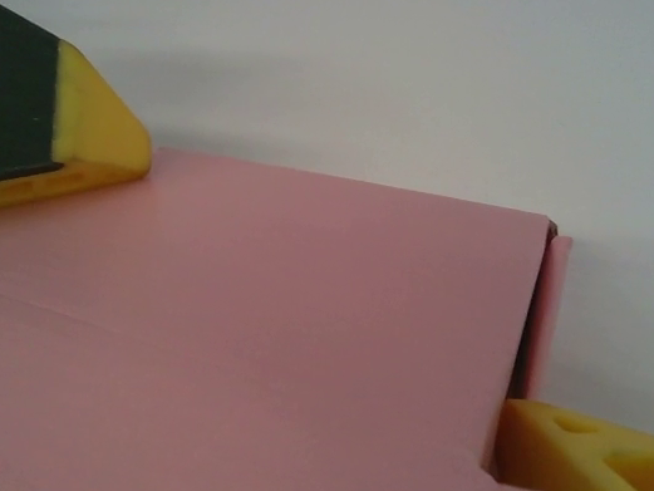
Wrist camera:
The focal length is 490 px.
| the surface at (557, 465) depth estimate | 0.072m. |
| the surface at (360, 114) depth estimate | 0.243m. |
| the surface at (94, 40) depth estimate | 0.364m. |
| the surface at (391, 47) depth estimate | 0.280m. |
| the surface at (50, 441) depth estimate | 0.074m. |
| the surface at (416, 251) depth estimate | 0.126m. |
